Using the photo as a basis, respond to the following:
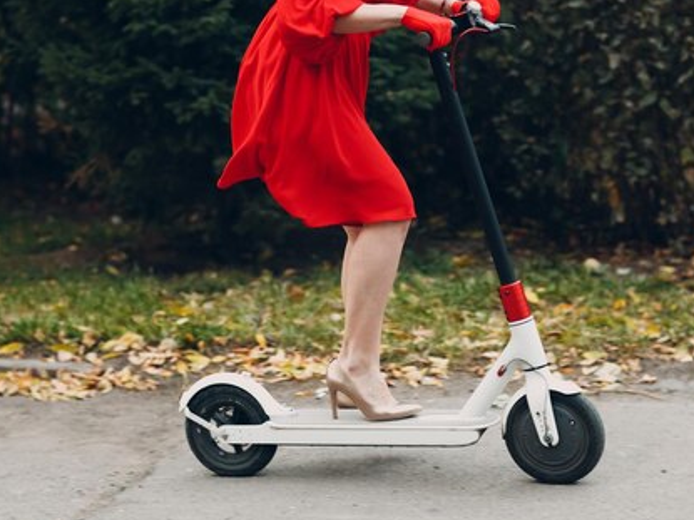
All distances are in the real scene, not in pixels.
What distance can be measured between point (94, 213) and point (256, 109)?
6.55 meters

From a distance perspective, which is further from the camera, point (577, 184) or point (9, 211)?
point (9, 211)

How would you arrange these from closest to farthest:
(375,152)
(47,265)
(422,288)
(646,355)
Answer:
(375,152), (646,355), (422,288), (47,265)

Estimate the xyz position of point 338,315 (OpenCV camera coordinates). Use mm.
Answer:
(-37, 247, 7607)

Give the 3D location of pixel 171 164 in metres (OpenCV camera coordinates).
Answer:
(-0.92, -0.50, 8.92)

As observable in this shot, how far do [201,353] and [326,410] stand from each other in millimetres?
1771

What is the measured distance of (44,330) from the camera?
7.30 m

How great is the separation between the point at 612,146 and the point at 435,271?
1146 mm

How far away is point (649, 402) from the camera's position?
237 inches

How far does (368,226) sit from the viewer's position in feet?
16.7

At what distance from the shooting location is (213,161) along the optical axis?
8.77m

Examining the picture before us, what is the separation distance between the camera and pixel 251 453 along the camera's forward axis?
205 inches

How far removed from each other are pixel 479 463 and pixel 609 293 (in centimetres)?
289

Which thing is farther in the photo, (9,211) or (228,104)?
(9,211)

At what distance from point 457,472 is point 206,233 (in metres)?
4.35

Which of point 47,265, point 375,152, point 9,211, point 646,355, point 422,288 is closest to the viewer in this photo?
point 375,152

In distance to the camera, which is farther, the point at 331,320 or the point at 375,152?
the point at 331,320

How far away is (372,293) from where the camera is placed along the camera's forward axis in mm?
5106

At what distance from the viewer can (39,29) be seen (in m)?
9.17

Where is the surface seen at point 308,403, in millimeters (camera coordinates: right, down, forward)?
(-141, 527, 6234)

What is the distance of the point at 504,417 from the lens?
4993mm

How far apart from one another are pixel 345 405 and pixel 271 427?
11.0 inches

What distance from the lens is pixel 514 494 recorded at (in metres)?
4.90
